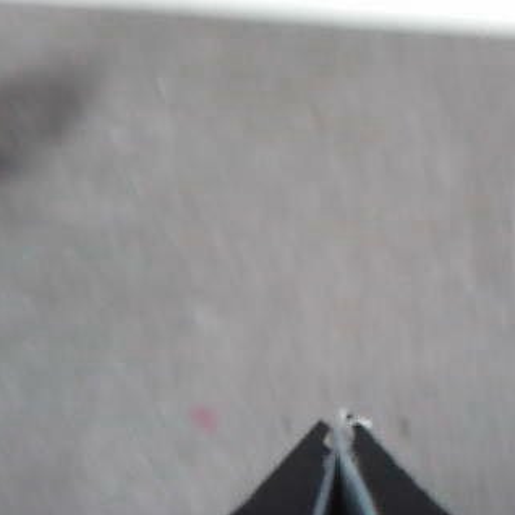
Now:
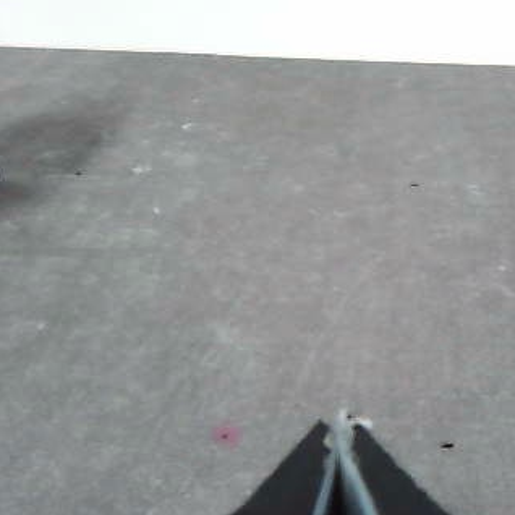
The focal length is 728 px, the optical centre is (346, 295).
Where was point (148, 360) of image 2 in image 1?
[129, 339]
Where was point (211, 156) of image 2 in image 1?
[188, 124]
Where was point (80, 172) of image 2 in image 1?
[59, 140]
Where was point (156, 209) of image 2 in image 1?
[135, 182]
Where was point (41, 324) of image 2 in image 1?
[27, 301]
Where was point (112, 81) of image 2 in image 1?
[88, 38]
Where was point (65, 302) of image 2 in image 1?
[50, 279]
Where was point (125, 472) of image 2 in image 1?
[111, 448]
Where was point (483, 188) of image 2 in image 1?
[451, 165]
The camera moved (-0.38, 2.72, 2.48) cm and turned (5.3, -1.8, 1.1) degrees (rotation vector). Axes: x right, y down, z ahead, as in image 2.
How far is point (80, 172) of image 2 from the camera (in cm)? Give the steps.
Same point in image 1: (59, 140)
Lens distortion: small
With the camera's turn undone = (59, 140) rotated by (-5.3, 1.8, -1.1) degrees = (87, 216)
Disparity in y = 216 − 172 = 44 px
Pixels from centre = 216 − 295 = -79 px
Depth = (focal length × move down − pixels from centre × move ahead) ÷ disparity = (728 × 2.72 − (-79) × 2.48) ÷ 44 = (1980.16 − (-195.92)) ÷ 44 = 2176.08 ÷ 44 = 49.5 cm
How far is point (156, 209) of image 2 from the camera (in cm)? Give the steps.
Same point in image 1: (135, 182)
Lens distortion: small
With the camera's turn undone = (135, 182) rotated by (-5.3, 1.8, -1.1) degrees = (160, 255)
Disparity in y = 255 − 209 = 46 px
Pixels from centre = 255 − 295 = -40 px
Depth = (focal length × move down − pixels from centre × move ahead) ÷ disparity = (728 × 2.72 − (-40) × 2.48) ÷ 46 = (1980.16 − (-99.2)) ÷ 46 = 2079.36 ÷ 46 = 45.2 cm
